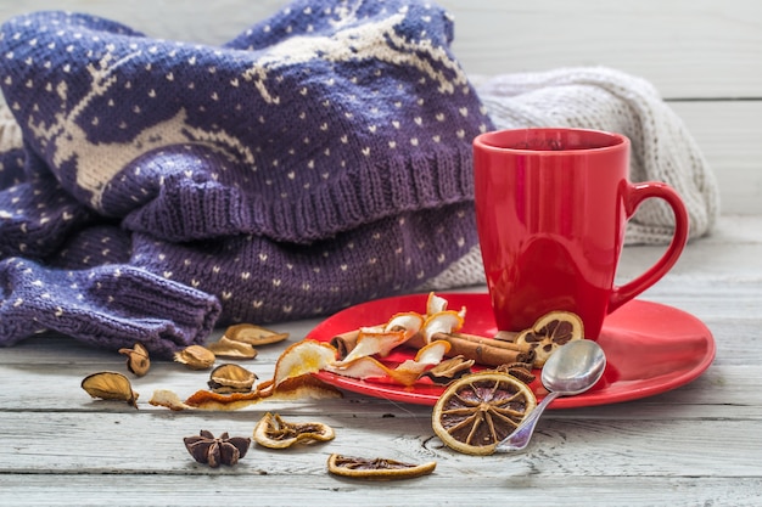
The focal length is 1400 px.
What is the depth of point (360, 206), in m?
0.846
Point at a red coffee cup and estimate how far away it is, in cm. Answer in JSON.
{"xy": [561, 223], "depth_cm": 71.4}
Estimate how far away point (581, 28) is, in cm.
110.6
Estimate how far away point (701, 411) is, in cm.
69.5
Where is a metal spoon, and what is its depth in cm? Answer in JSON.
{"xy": [560, 383], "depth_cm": 67.8}
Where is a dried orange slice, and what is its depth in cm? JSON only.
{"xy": [376, 468], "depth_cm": 64.2}
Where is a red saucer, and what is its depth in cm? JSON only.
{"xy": [625, 344], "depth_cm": 75.0}
